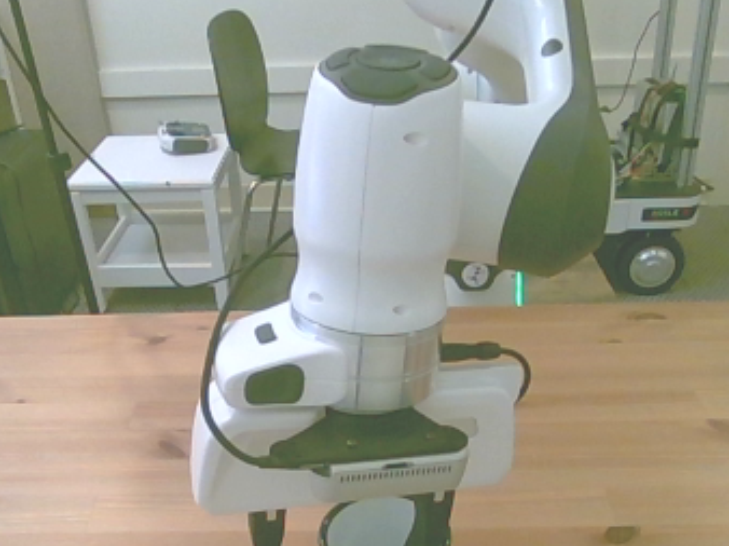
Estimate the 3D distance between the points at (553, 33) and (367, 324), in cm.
24.9
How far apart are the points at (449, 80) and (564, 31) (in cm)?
17.8
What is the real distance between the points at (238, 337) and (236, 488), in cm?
9.0
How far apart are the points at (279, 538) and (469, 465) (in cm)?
12.7
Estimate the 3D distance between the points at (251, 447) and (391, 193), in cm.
16.9
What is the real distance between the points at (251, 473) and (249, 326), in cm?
8.5
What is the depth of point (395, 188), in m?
0.406
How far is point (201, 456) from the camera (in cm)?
47.5
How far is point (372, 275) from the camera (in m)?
0.428
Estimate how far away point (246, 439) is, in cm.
48.4
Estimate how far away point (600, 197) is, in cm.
47.8
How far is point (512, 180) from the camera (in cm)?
47.3
